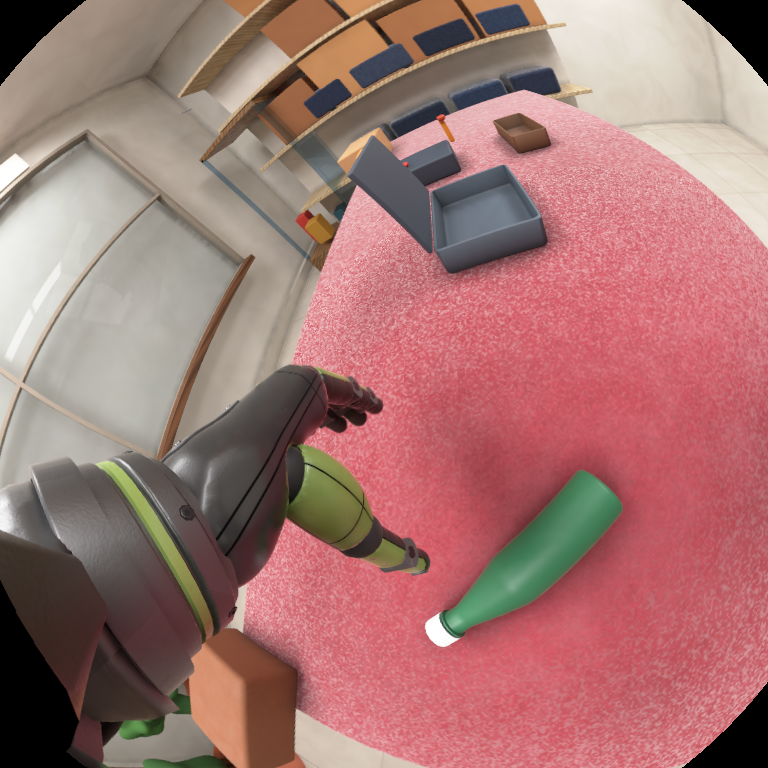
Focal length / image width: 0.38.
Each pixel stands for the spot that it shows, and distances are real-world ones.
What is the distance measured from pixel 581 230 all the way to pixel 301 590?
614 mm

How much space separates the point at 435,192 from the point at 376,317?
0.940ft

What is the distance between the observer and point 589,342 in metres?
0.249

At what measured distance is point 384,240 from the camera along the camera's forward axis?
57.4 cm

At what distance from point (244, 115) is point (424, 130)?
1331 millimetres

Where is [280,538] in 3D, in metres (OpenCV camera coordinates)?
(-0.147, 0.219, 0.358)

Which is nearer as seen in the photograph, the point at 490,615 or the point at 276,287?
the point at 490,615

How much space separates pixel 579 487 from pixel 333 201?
2.796 m

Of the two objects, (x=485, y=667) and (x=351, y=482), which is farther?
(x=485, y=667)

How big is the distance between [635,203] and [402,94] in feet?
7.027

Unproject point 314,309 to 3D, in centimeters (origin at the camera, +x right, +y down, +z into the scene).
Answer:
(-14.7, -15.7, 59.3)

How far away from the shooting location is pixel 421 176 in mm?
586

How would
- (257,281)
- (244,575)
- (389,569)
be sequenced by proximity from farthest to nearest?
(257,281) > (389,569) > (244,575)

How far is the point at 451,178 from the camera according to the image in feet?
1.865

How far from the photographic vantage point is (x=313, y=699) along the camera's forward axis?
204 mm

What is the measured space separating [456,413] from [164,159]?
283.7 centimetres

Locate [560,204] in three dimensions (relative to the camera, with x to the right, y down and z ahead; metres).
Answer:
(0.284, -0.288, 0.349)

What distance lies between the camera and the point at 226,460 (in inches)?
2.76

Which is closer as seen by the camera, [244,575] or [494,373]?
[244,575]

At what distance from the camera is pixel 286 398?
0.107m

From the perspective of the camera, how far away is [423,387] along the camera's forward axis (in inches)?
13.60

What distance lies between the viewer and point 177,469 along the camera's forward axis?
0.212 ft

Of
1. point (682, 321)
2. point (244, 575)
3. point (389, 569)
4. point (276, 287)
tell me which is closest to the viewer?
point (244, 575)
